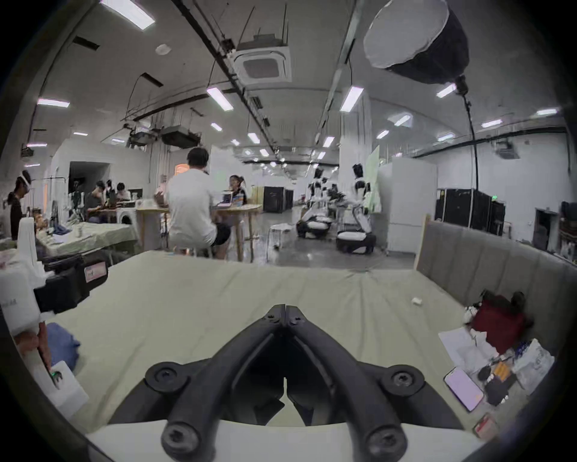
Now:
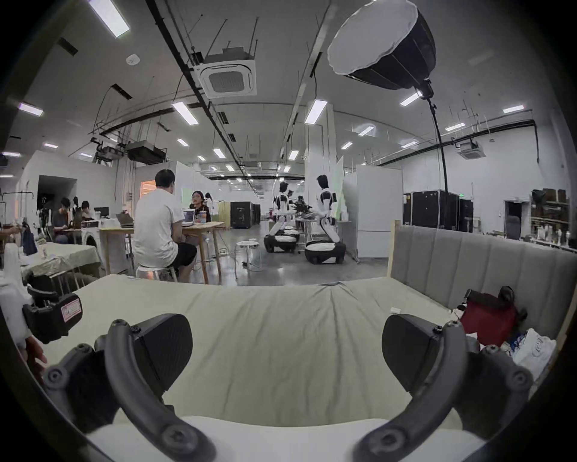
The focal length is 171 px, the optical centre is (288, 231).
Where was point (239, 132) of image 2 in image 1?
[274, 117]
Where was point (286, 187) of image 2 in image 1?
[320, 173]
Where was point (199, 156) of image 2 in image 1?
[233, 140]
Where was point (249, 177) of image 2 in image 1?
[283, 162]
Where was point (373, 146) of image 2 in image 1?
[409, 137]
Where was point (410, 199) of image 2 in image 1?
[444, 195]
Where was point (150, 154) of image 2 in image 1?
[184, 138]
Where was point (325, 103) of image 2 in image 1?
[361, 90]
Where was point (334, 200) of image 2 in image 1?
[368, 190]
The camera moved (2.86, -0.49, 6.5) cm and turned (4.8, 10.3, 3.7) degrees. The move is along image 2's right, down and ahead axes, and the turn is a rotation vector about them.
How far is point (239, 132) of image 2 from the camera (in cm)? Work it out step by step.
Same point in image 1: (274, 117)
Lens distortion: too large to triangulate
Depth: about 698.5 cm
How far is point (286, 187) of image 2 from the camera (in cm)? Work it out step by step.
Same point in image 1: (320, 173)
Lens distortion: small
Without the rotation = (320, 173) rotated by (-4.8, -10.3, -3.7) degrees = (285, 188)
Parallax in x = 285 - 286 = -1 px, too small to triangulate
Depth: about 369.7 cm
